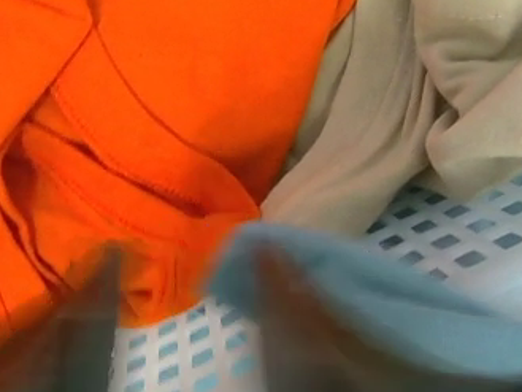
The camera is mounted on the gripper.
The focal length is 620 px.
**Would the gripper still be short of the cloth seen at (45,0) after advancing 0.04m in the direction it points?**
yes

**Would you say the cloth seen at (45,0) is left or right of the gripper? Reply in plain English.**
Measured against the claw, the cloth seen at (45,0) lies left.

